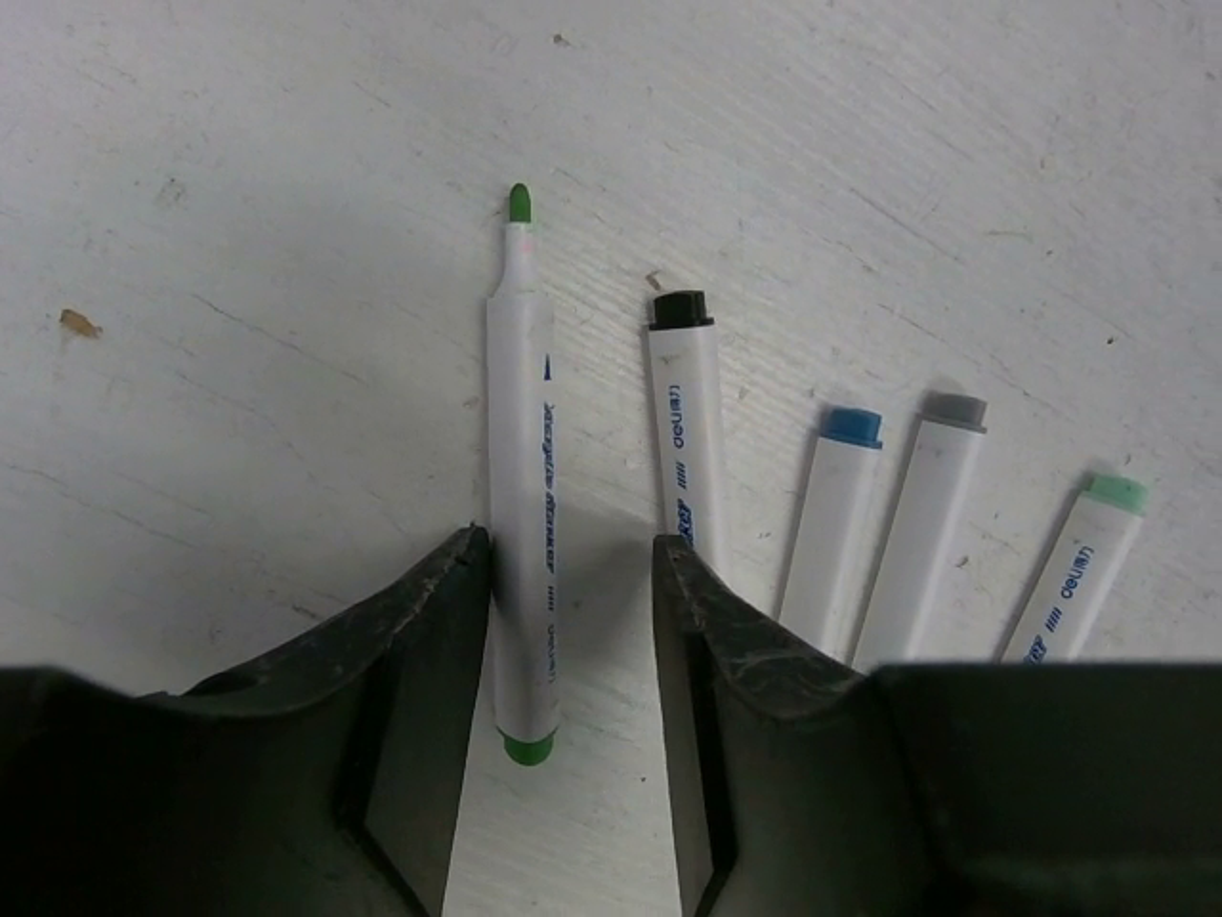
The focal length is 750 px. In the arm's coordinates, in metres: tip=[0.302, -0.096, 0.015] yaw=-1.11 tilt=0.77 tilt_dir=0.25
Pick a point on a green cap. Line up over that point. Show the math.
Green cap: at (1127, 495)
Spot straight below the gripper: (566, 544)
Offset right in the image ≈ 0.123 m
Offset up in the image ≈ 0.008 m
Image right, in the arm's axes = (cos(yaw), sin(yaw)) = (cos(-1.11), sin(-1.11)) = (0.445, -0.896)
Image up, in the arm's axes = (-sin(yaw), cos(yaw)) = (0.896, 0.445)
Move = offset right · image right + offset up · image up = 0.123 · (0.445, -0.896) + 0.008 · (0.896, 0.445) = (0.062, -0.107) m
Target = tip + move = (0.302, -0.096) + (0.062, -0.107) = (0.364, -0.203) m
Distance to move = √(0.062² + (-0.107)²) = 0.124 m
Lined up already (within 0.02 m)? 0.124 ≥ 0.02, so no
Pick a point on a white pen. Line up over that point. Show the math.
White pen: at (520, 314)
Spot straight below the gripper: (566, 544)
Offset right in the image ≈ -0.010 m
Offset up in the image ≈ 0.045 m
Image right, in the arm's axes = (cos(yaw), sin(yaw)) = (cos(-1.11), sin(-1.11)) = (0.445, -0.896)
Image up, in the arm's axes = (-sin(yaw), cos(yaw)) = (0.896, 0.445)
Move = offset right · image right + offset up · image up = -0.010 · (0.445, -0.896) + 0.045 · (0.896, 0.445) = (0.036, 0.029) m
Target = tip + move = (0.302, -0.096) + (0.036, 0.029) = (0.338, -0.067) m
Distance to move = √(0.036² + 0.029²) = 0.046 m
Lined up already (within 0.02 m)? 0.046 ≥ 0.02, so no
